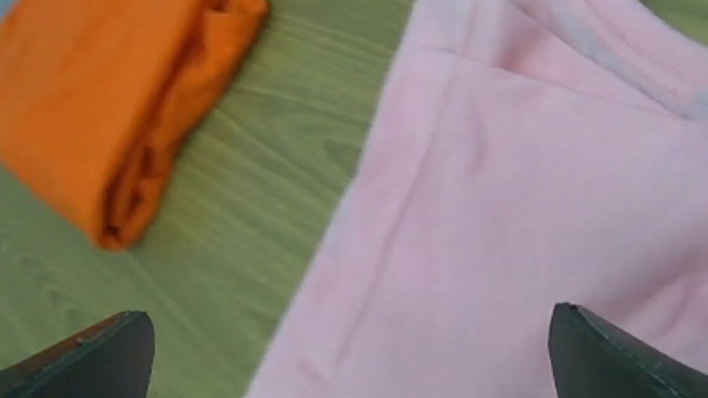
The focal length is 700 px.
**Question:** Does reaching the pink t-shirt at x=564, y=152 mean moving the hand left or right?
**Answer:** Right.

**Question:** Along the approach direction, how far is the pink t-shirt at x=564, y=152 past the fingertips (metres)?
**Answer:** 0.110 metres.

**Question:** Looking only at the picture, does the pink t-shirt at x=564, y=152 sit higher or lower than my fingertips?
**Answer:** Higher.

